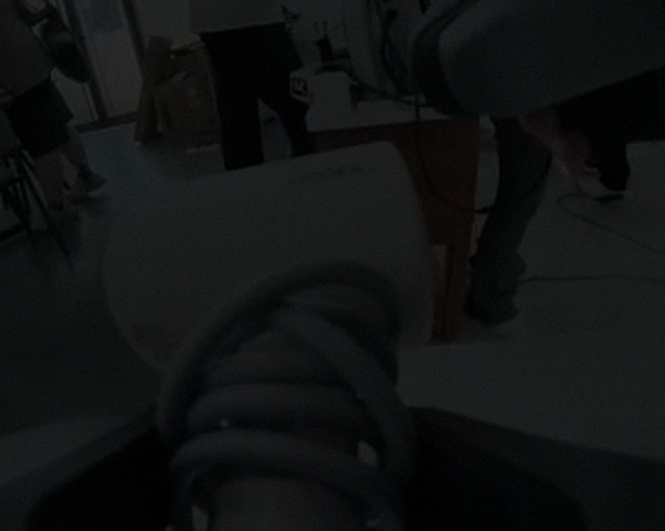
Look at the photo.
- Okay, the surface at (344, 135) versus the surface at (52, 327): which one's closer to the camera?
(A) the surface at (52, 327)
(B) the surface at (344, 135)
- B
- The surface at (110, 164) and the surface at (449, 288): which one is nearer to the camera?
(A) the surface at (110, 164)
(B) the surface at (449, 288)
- B
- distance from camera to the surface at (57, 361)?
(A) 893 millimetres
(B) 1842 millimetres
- A
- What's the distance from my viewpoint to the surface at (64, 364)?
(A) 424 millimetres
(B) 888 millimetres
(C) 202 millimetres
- B
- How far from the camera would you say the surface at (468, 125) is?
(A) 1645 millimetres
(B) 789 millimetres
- B
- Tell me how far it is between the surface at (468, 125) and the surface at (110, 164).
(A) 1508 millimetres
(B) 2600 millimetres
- B
